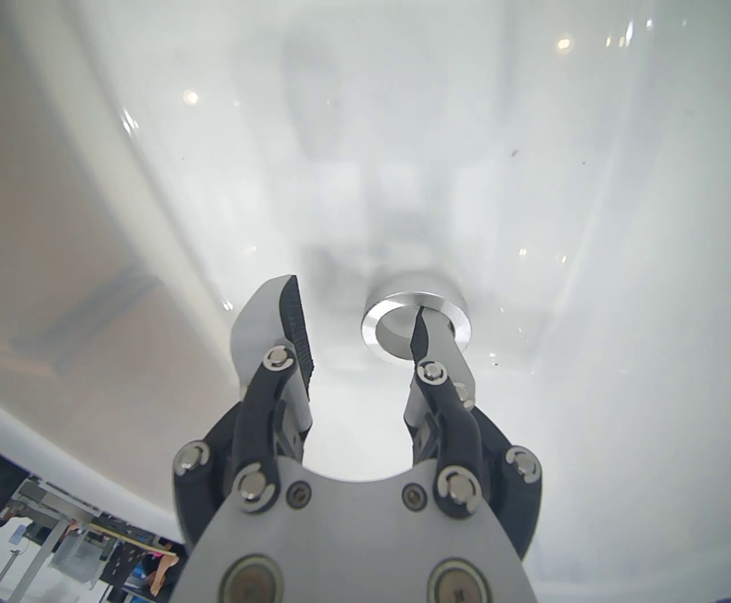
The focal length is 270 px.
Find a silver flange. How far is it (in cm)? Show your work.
Location: (394, 302)
Opposite edges: (361, 333), (465, 302)
Apparent size = √((465 - 361)² + (333 - 302)²) = 109 px
Physical size ≈ 5.1 cm
Distance = focal length × physical size / apparent size = 270 × 5.1 / 109 = 12.6 cm
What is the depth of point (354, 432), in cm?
22.5
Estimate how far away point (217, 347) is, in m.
0.181
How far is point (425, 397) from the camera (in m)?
0.082
